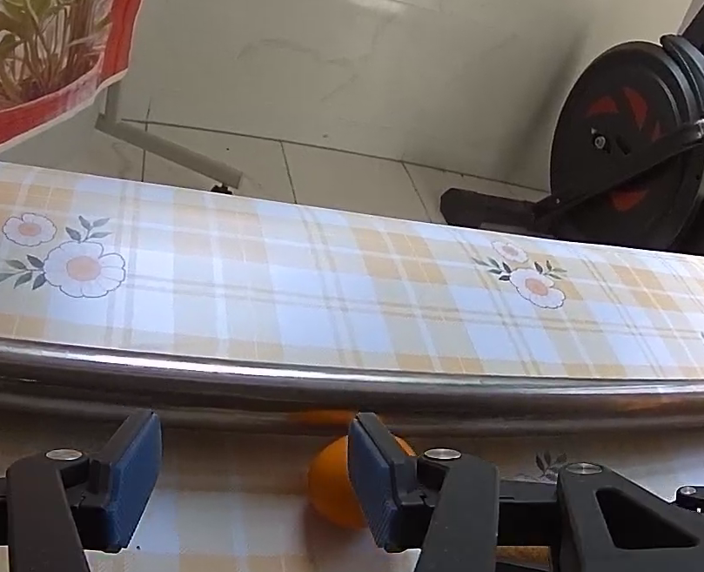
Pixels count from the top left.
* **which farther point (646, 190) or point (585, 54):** point (585, 54)
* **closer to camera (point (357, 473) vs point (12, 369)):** point (357, 473)
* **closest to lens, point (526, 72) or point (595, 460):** point (595, 460)
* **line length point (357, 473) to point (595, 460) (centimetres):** 21.1
